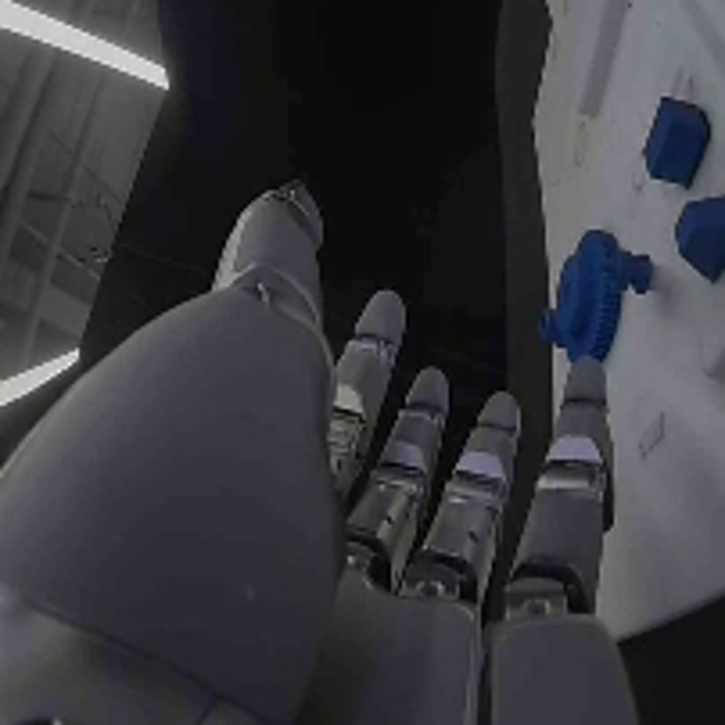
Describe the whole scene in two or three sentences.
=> A grey robotic hand with jointed fingers reaches up across the view against a dark background. On the right is a pale surface holding several blue parts, one of them a toothed gear. Bright strip lights show at the left edge.
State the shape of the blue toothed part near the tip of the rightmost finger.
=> Round, like a gear wheel
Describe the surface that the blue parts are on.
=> They are on a pale, whitish surface with a few faint markings.
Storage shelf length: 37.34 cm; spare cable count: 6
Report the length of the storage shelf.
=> 37.34 cm
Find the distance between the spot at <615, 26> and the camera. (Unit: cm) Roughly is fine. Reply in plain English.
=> The depth is 23 centimetres.
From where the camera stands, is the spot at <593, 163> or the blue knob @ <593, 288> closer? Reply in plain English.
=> The nearer one is the blue knob @ <593, 288>.
